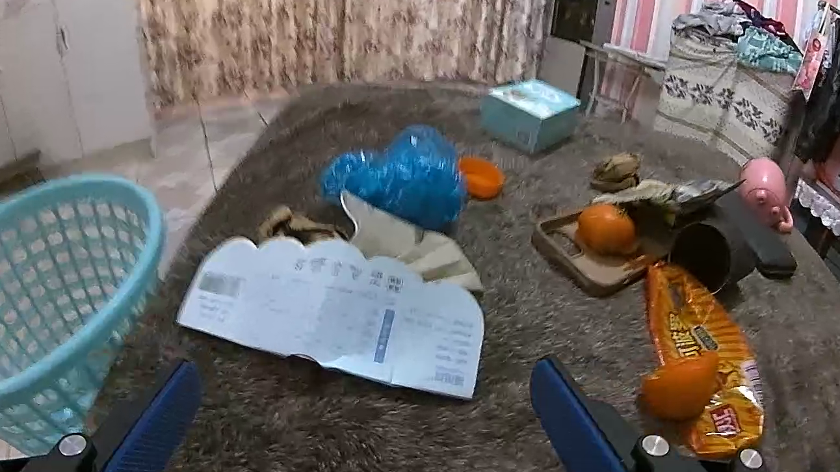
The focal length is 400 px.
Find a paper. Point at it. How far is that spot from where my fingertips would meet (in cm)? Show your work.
Where the fingertips would meet: pixel (361, 355), depth ≈ 13.1 cm
Paper: pixel (337, 317), depth ≈ 17.2 cm
Ahead = object depth - fingertip depth = 17.2 - 13.1 = 4.1 cm
Right of the fingertips ≈ -1.0 cm
Down from the fingertips ≈ -0.6 cm
Straight-line distance = √(ahead² + right² + down²) = √(4.1² + (-1.0)² + (-0.6)²) = 4.3 cm
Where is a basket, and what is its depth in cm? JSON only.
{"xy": [25, 291], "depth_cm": 30.9}
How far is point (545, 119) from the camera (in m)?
0.36
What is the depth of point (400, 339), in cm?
17.0
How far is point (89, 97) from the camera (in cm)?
127.2
